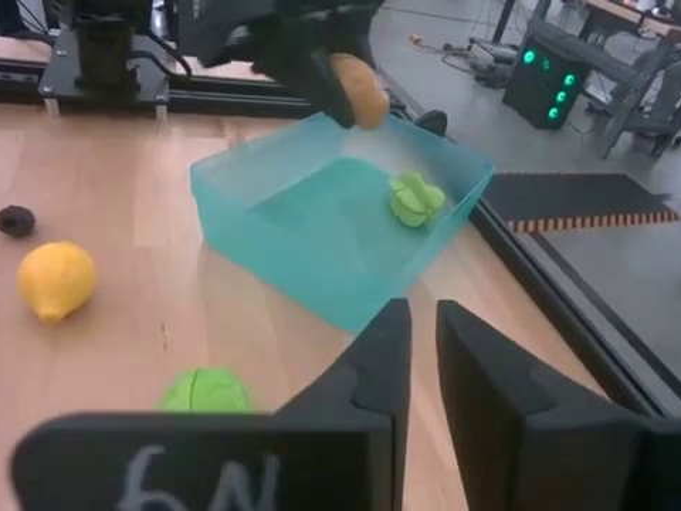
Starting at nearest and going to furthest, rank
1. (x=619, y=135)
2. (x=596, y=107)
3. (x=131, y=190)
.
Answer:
1. (x=131, y=190)
2. (x=619, y=135)
3. (x=596, y=107)

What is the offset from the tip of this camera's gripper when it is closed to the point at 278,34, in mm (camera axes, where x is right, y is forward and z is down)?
(-60, 199, -163)

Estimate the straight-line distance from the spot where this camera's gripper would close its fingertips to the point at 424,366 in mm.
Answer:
252

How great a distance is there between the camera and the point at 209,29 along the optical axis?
0.29m

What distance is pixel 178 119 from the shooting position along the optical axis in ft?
1.84

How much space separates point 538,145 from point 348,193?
2621 mm

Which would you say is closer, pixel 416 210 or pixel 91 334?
pixel 91 334

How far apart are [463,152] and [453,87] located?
3061 mm

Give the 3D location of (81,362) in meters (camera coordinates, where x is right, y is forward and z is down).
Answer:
(-0.162, 0.304, 0.067)

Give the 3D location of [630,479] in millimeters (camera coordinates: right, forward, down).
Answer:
(23, 35, 18)

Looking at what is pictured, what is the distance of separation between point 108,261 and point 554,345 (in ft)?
1.21

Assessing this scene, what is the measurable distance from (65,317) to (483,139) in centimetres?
263.1

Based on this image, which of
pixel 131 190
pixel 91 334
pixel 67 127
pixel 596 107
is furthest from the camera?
pixel 596 107

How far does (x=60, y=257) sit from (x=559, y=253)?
1962 mm

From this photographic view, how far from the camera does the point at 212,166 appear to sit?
385 millimetres

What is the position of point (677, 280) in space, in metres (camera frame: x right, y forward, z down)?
(1.495, 1.916, 0.110)

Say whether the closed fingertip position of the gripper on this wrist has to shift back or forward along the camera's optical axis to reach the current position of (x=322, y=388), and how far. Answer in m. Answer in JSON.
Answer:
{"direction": "back", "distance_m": 0.042}

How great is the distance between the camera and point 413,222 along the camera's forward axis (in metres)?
0.47

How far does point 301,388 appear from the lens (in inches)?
12.49

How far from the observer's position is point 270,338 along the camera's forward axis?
1.130 feet

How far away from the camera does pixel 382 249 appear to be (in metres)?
0.45

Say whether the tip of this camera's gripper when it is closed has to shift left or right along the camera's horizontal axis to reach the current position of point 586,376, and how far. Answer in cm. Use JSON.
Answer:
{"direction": "right", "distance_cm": 18.2}

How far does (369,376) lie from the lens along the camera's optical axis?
0.07 m

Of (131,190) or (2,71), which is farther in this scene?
(2,71)

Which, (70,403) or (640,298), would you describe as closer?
(70,403)

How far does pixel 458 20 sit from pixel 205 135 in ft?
13.87

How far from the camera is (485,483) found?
0.07 m
